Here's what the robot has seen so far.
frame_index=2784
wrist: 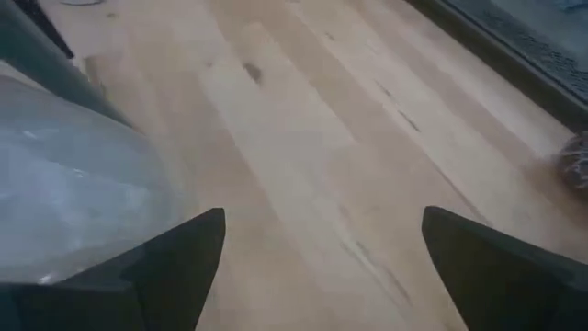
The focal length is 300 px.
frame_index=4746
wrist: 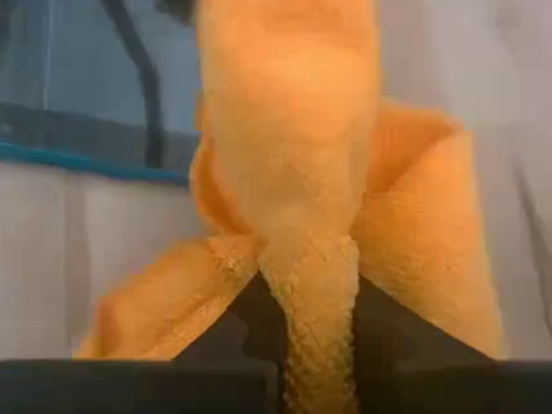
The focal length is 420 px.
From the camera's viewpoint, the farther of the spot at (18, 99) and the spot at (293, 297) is the spot at (18, 99).
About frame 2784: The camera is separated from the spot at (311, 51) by 30.0 cm.
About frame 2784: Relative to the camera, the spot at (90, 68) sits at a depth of 26.7 cm.
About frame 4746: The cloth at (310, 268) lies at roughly 7.9 cm from the camera.
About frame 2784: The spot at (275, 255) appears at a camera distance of 18.9 cm.
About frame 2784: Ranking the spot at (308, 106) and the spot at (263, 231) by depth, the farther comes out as the spot at (308, 106).
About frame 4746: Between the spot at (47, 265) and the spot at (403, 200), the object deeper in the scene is the spot at (47, 265).
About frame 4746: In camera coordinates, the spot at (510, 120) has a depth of 15.8 cm.
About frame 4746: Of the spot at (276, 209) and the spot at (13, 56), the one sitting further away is the spot at (13, 56).
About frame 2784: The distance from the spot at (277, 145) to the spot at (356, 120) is 7.2 cm.
